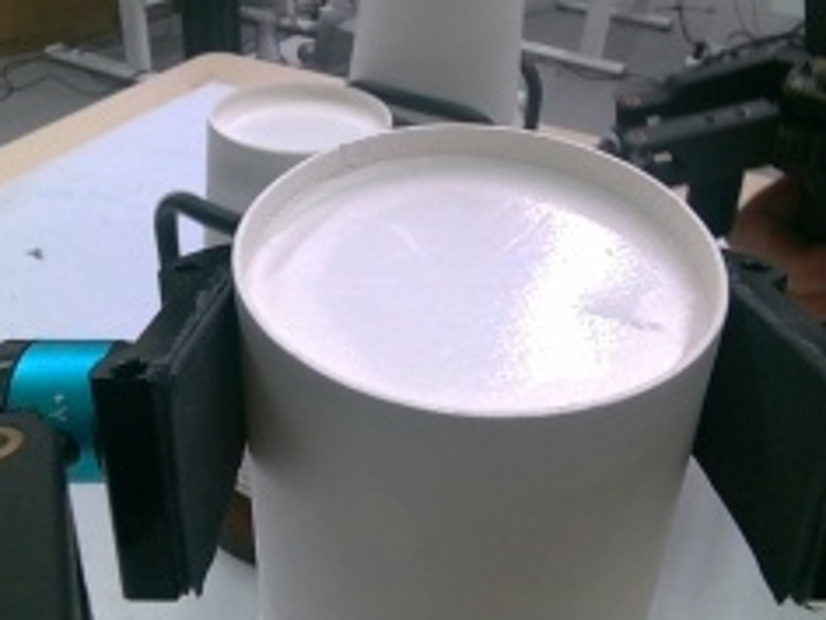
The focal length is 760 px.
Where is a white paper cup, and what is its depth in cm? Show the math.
Location: (481, 278)
Edges: (250, 418), (694, 418)
Size in the image = 694 - 250 = 444 px
Real size ≈ 4.9 cm
Depth = focal length · real size / size in the image = 760 · 4.9 / 444 = 8.4 cm
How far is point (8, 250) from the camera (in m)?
0.41
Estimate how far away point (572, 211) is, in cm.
10.0
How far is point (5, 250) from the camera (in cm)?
40.6
